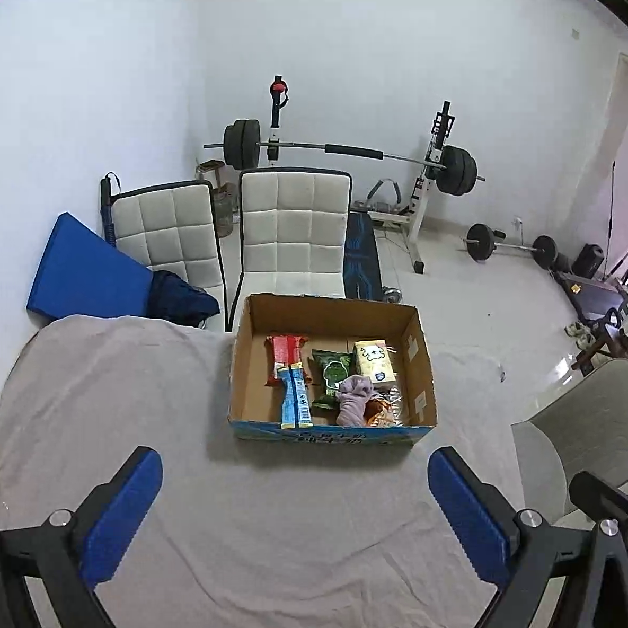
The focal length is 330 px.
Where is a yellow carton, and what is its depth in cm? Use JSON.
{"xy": [373, 360], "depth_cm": 59.8}
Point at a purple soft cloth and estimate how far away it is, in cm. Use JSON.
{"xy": [352, 399], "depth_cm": 53.6}
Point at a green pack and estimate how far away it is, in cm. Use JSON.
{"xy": [332, 376], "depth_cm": 59.1}
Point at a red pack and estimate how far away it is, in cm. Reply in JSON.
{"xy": [286, 354], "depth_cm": 62.0}
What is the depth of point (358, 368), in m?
0.606
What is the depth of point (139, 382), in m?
0.603
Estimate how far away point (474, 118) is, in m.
1.454
